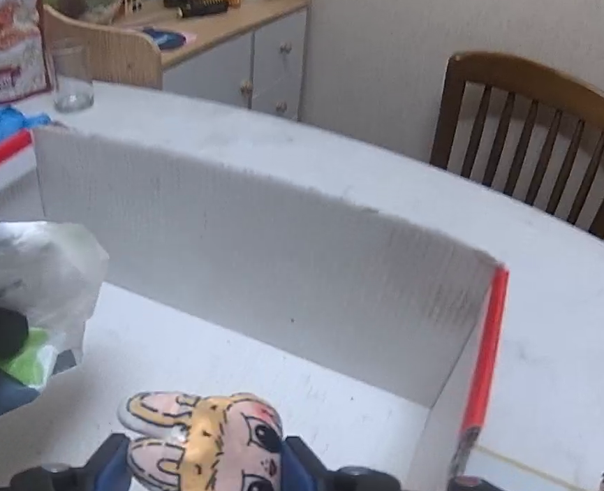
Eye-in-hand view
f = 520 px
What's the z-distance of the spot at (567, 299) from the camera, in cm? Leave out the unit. 39.4
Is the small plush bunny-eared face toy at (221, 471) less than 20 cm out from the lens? Yes
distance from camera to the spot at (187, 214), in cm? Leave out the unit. 28.2
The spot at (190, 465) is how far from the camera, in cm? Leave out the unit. 12.0
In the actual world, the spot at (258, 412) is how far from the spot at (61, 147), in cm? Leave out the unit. 22.4
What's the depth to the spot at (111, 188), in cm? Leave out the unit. 29.1
